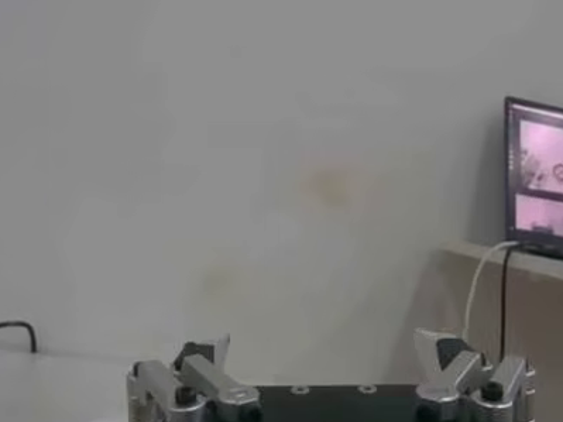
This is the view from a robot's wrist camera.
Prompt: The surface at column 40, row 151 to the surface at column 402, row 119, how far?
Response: approx. 56 cm

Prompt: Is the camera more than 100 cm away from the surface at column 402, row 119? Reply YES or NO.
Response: NO

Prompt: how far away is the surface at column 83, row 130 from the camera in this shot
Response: approx. 71 cm

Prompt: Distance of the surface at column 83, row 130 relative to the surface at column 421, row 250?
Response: approx. 56 cm

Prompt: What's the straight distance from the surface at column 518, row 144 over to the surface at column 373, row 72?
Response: approx. 26 cm

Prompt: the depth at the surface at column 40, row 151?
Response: approx. 70 cm

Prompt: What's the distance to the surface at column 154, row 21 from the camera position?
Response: approx. 71 cm

